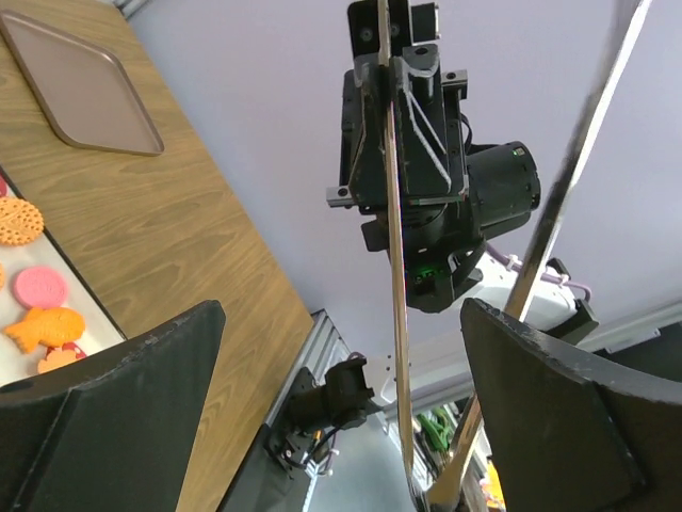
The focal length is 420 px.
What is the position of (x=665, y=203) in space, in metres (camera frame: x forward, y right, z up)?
(0.736, 0.574, 0.100)

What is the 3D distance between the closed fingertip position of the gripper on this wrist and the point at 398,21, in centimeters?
21.9

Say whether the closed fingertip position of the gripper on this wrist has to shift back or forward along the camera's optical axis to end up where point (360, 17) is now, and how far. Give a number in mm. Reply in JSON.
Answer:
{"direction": "forward", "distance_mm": 126}

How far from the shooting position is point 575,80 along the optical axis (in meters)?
0.697

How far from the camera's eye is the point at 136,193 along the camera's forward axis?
57.2cm

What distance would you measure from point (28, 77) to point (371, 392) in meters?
0.584

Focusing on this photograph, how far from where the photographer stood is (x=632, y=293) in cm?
79.7

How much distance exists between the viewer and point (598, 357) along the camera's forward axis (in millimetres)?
92

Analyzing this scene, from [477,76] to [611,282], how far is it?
0.466m

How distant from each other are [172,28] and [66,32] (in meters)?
0.238

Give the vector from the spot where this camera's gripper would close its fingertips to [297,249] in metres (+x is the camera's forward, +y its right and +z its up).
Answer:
(0.738, -0.098, 0.039)

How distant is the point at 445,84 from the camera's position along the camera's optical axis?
25.5 cm

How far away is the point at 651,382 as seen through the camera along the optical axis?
2.96 inches

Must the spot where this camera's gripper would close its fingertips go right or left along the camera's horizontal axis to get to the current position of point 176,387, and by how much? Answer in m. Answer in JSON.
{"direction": "left", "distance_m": 0.043}

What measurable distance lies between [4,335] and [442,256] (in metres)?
0.369

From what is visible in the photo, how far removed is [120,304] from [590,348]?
33.36 inches

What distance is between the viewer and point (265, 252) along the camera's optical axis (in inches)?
32.82

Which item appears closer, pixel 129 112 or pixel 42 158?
pixel 42 158

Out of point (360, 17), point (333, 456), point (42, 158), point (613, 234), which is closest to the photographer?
point (360, 17)

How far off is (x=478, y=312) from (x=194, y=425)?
94mm

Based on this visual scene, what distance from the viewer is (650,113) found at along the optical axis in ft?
2.280

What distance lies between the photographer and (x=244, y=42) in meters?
0.772

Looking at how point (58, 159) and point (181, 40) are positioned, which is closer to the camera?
point (58, 159)

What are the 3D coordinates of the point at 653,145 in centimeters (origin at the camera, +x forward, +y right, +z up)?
(71.0, 53.3, 19.6)

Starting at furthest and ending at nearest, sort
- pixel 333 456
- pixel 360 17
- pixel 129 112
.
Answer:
1. pixel 333 456
2. pixel 129 112
3. pixel 360 17

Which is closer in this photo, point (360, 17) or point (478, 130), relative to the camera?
point (360, 17)

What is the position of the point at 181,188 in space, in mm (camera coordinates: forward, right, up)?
(674, -265, 115)
